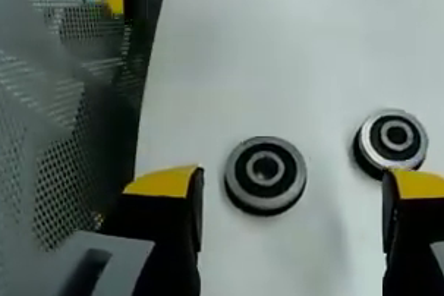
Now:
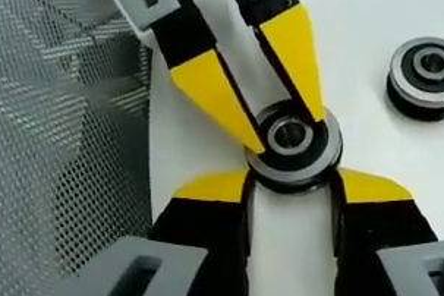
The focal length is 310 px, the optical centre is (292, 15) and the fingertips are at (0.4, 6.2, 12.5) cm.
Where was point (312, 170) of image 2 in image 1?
[278, 200]
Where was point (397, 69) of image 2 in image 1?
[366, 132]
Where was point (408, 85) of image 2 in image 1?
[371, 149]
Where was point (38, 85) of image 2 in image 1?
[43, 66]
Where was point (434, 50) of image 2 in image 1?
[401, 124]
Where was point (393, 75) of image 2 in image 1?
[361, 136]
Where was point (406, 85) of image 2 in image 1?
[370, 148]
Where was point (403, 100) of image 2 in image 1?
[364, 159]
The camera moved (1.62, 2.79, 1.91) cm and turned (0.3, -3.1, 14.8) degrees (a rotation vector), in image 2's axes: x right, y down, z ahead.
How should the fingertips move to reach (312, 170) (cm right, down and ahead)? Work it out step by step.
In image 1: (278, 200)
Lens distortion: too large to triangulate
Depth by eye ≈ 11.2 cm
Right of the camera ≈ 0.8 cm
Down from the camera ≈ 6.1 cm
Offset = (right, down, depth) - fingertips = (0.8, 6.1, 11.2) - (0.4, 6.2, 12.5) = (0.4, -0.1, -1.3) cm
Is that point where the fingertips would close? yes
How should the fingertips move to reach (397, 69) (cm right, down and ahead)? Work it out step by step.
In image 1: (366, 132)
Lens distortion: too large to triangulate
Depth by eye ≈ 14.2 cm
Right of the camera ≈ 5.1 cm
Down from the camera ≈ 2.6 cm
Offset = (right, down, depth) - fingertips = (5.1, 2.6, 14.2) - (0.4, 6.2, 12.5) = (4.7, -3.6, 1.7) cm
Is that point where the fingertips would close? no
